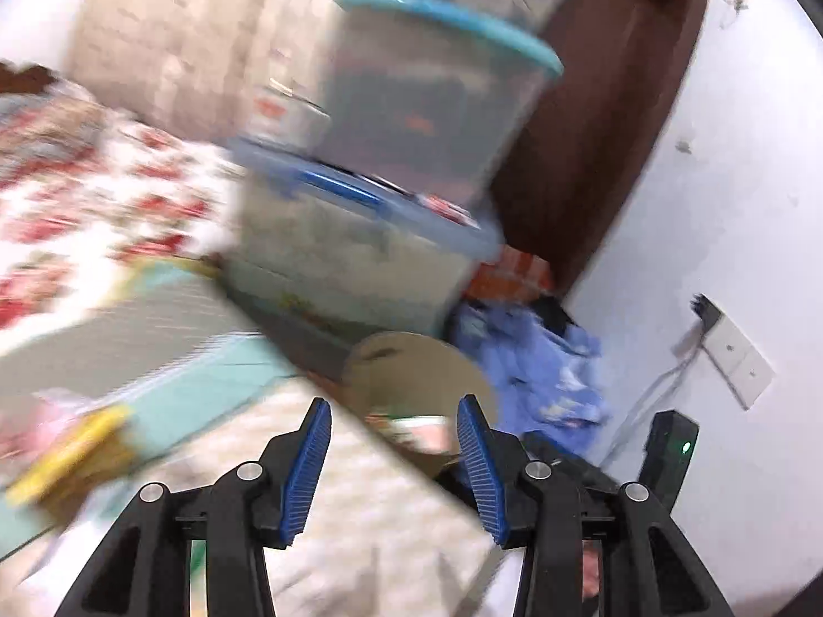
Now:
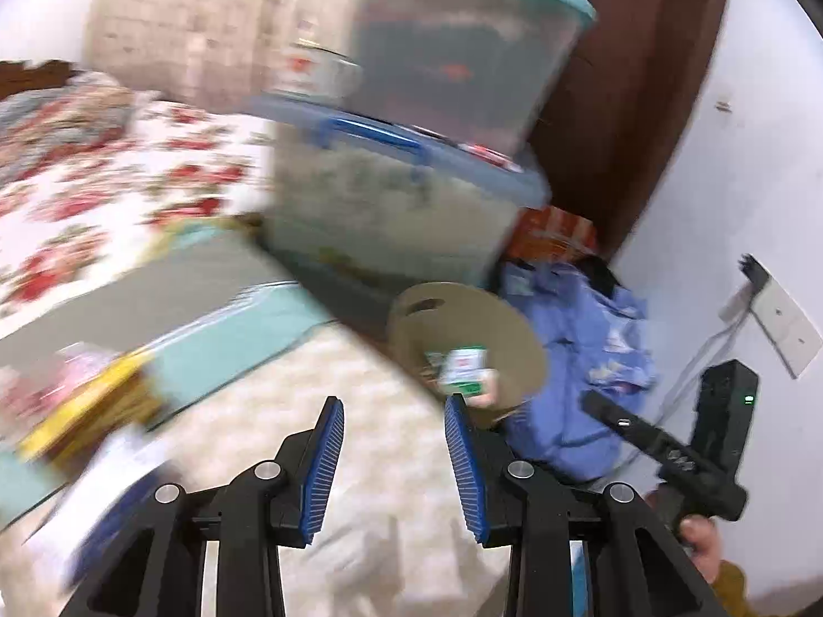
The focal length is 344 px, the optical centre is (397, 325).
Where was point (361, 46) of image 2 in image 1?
[332, 92]
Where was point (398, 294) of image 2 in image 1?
[356, 343]
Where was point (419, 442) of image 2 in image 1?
[378, 490]
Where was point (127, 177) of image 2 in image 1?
[95, 203]
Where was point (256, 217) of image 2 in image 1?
[219, 259]
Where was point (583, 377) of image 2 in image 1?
[535, 416]
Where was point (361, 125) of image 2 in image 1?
[326, 178]
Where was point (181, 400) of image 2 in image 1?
[155, 450]
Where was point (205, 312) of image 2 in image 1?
[174, 361]
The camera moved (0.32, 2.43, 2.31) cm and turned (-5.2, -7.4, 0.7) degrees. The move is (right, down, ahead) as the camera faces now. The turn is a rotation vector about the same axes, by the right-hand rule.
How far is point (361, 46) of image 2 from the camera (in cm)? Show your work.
In image 1: (332, 92)
Lens distortion: too large to triangulate
Depth ≈ 38.1 cm
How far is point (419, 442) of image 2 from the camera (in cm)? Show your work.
In image 1: (378, 490)
Lens distortion: too large to triangulate
Depth ≈ 27.6 cm
